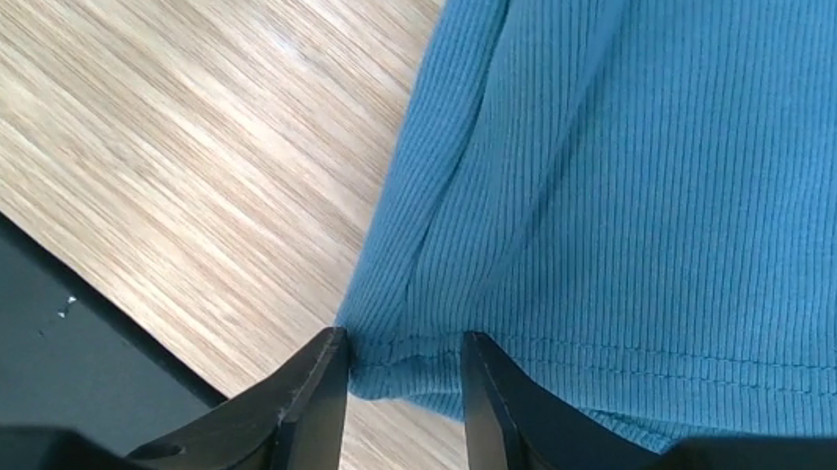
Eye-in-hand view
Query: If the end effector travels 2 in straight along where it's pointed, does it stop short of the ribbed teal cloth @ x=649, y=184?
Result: no
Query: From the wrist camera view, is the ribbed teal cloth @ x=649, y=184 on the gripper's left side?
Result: no
